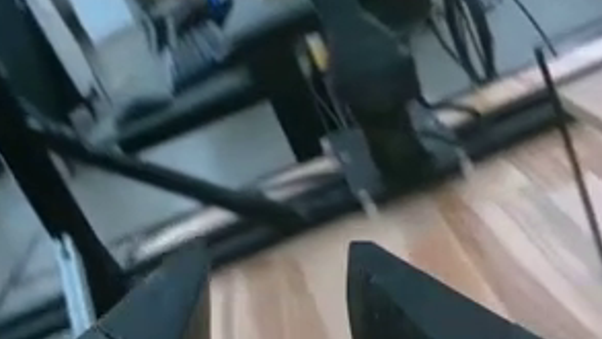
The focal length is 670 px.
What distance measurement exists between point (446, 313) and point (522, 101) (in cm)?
73.6

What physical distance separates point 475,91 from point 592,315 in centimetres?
44.5

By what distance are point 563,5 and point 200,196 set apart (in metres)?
3.072

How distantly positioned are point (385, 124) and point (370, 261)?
616 mm

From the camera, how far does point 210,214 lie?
84.3cm

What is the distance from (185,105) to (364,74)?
0.619 m

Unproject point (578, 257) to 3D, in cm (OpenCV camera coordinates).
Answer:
(20.7, 6.6, 53.8)

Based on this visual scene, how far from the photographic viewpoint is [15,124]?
25.93 inches

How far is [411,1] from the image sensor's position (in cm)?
114.9

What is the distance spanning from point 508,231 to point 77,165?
498mm

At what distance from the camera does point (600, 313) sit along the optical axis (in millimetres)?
481

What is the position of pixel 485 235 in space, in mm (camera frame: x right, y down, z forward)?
(158, 57, 609)

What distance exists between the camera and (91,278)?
73.1 centimetres

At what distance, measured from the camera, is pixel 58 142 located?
0.675 m

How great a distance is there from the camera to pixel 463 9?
1.563m

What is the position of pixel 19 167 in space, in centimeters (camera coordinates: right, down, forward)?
(-29.9, -0.2, 67.6)

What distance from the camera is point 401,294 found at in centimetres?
8.7

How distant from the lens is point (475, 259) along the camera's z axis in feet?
1.909
